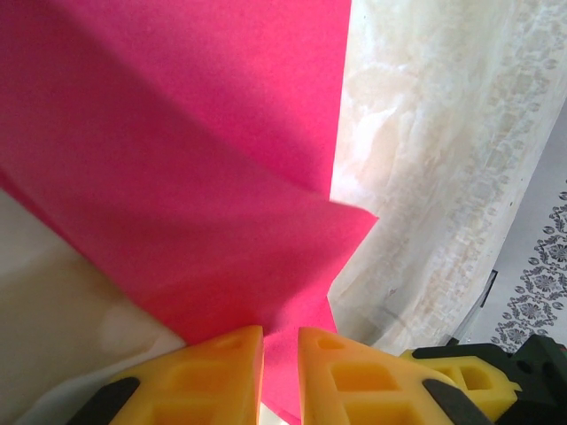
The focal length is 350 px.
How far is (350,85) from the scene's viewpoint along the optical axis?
8.7 cm

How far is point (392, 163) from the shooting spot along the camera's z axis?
4.80 inches

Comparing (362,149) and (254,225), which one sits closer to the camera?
(254,225)

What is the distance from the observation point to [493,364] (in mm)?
132

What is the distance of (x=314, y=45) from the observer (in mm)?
70

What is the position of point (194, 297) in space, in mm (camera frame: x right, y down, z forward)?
(-17, 17, 71)

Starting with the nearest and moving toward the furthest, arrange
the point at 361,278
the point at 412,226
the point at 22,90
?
the point at 22,90 < the point at 361,278 < the point at 412,226

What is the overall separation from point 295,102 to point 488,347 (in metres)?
0.130

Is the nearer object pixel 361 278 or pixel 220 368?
pixel 220 368

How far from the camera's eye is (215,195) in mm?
64

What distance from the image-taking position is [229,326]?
0.271 feet

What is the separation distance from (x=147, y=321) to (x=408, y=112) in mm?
102

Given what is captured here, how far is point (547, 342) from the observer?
137 mm

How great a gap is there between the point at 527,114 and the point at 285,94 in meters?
0.304

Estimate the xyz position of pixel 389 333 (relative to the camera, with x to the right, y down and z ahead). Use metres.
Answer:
(0.067, 0.070, 0.208)

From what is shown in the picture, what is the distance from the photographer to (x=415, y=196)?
0.153m

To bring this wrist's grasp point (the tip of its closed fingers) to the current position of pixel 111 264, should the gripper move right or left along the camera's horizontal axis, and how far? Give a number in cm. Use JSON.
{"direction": "left", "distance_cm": 2.8}

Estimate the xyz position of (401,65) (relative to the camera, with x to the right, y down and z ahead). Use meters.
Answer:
(0.036, -0.044, 0.102)

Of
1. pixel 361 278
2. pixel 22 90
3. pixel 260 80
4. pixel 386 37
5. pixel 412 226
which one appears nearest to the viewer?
pixel 22 90

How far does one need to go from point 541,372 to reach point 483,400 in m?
0.032

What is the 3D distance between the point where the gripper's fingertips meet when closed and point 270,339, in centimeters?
0.3

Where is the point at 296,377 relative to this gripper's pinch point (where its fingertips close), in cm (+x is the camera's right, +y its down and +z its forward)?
(0.5, 1.6, 1.4)

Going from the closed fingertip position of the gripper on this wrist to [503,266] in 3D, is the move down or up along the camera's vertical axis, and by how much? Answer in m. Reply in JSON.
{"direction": "down", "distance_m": 0.056}

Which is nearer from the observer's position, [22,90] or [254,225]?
[22,90]

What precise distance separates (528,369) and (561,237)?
20.90 inches

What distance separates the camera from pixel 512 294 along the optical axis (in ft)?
1.982
